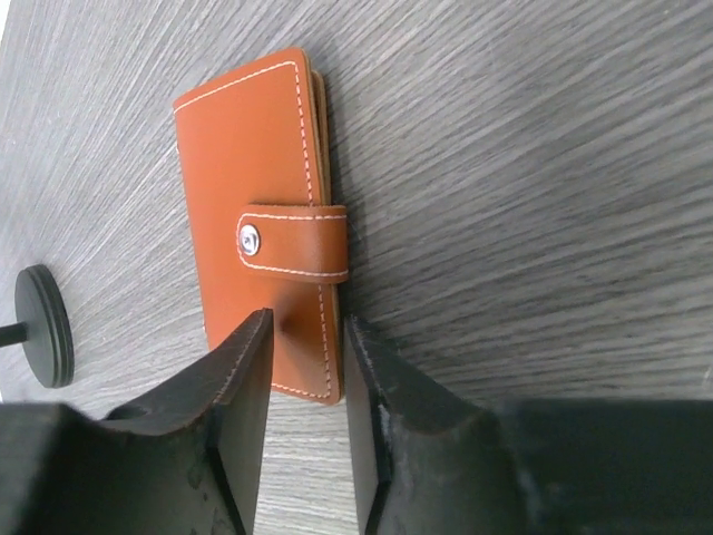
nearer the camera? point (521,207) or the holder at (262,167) point (521,207)
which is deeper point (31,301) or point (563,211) point (31,301)
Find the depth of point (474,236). about 0.124 metres
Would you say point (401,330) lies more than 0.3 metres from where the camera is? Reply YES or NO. NO
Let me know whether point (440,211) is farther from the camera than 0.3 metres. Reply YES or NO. NO
